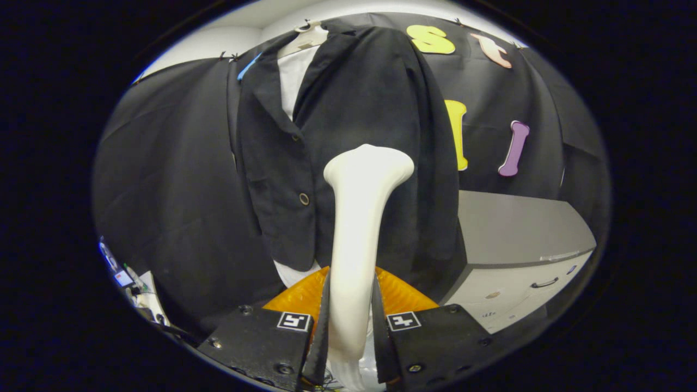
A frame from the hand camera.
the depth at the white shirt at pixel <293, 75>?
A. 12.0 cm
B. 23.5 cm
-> B
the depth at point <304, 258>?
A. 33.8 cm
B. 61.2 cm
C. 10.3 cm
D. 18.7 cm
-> A
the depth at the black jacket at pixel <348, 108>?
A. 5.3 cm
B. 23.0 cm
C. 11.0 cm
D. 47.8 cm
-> B
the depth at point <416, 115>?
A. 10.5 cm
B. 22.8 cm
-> B
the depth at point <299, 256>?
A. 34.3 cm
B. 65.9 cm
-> A
